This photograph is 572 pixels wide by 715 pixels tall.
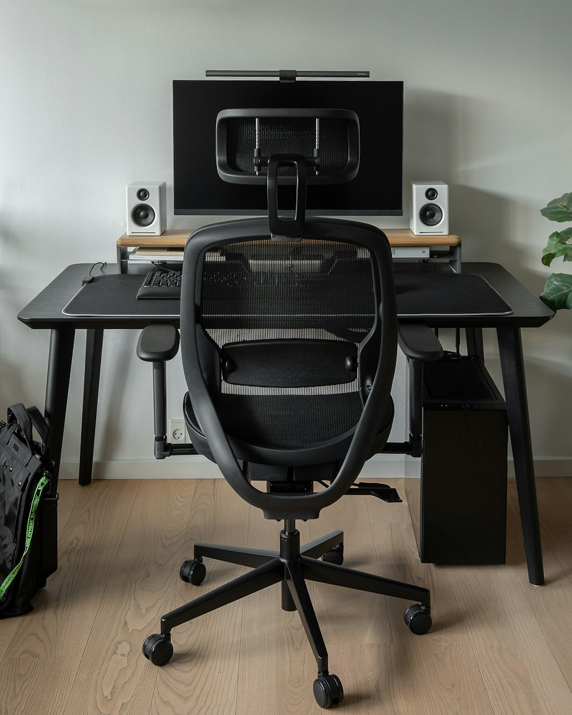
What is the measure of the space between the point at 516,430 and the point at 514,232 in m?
0.83

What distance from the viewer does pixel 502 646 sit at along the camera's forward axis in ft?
6.16

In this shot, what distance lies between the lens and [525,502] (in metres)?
2.15

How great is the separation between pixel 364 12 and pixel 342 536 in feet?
5.39

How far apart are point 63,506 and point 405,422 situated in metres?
1.25

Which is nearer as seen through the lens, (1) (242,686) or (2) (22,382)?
(1) (242,686)

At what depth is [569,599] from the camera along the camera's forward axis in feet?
6.82

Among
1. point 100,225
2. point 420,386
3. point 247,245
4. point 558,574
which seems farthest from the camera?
point 100,225

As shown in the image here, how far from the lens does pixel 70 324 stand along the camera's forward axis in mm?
1983

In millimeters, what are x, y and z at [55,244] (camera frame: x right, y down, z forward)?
(-801, -392, 2658)

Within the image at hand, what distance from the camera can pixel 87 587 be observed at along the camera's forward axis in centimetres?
213

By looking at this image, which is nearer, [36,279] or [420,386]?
[420,386]

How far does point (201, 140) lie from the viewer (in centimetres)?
242

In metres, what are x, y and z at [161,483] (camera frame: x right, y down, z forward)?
(-0.46, 0.46, 2.82)

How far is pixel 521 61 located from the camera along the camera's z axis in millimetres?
2496

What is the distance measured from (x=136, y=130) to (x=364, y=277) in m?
1.34

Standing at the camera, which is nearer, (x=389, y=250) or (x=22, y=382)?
(x=389, y=250)

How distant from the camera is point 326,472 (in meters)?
1.67

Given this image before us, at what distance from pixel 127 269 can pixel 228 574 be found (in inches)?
39.2

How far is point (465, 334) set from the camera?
2.73m

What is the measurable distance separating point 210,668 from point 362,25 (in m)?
1.96

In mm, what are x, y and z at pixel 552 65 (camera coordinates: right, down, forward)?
(867, -951, 2496)

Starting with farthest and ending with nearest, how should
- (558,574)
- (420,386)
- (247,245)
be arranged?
1. (558,574)
2. (420,386)
3. (247,245)
